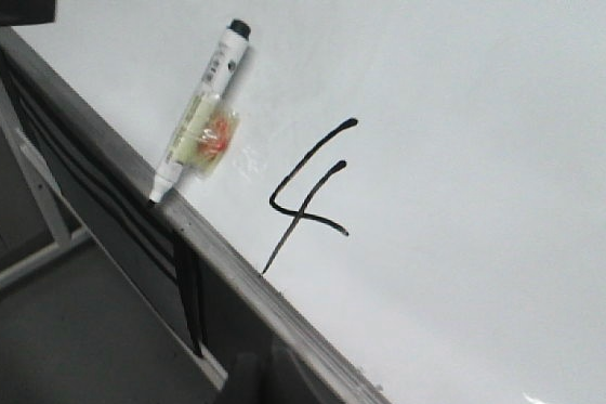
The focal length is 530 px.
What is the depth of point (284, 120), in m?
0.323
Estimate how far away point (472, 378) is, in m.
0.260
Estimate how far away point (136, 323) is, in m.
1.261
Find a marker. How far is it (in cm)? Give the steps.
Pixel: (233, 43)
Endpoints: (155, 201), (244, 21)
Size in the image = √((244 - 155)² + (201 - 21)²) = 201 px
True size ≈ 12.4 cm
Depth = focal length · true size / size in the image = 530 · 12.4 / 201 = 32.7 cm
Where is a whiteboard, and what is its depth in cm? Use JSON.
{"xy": [461, 292], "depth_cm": 26.5}
